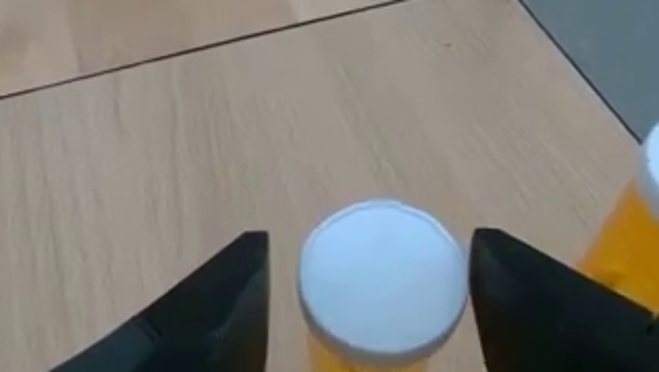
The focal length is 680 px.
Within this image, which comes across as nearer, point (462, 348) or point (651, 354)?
point (651, 354)

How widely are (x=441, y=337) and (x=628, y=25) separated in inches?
63.44

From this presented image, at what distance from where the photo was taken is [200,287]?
0.271 feet

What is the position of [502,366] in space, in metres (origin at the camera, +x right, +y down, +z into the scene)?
(0.024, 0.025, 0.096)

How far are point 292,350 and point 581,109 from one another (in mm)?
114

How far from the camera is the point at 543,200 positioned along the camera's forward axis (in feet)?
0.609

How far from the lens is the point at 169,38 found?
28.4 cm

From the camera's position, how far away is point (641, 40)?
1487 millimetres

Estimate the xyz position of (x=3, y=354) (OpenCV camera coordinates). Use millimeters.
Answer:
(-77, 39, 158)

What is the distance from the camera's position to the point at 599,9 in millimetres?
1542

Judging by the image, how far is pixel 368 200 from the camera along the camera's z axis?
18.5 centimetres

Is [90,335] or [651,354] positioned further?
[90,335]

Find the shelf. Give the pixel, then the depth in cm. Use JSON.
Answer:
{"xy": [115, 158], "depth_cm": 19.1}

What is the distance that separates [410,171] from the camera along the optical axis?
0.191 meters

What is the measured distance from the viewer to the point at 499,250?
0.323 feet

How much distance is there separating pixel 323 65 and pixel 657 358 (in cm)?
16.1

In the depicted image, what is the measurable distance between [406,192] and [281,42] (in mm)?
69

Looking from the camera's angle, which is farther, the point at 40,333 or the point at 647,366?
the point at 40,333
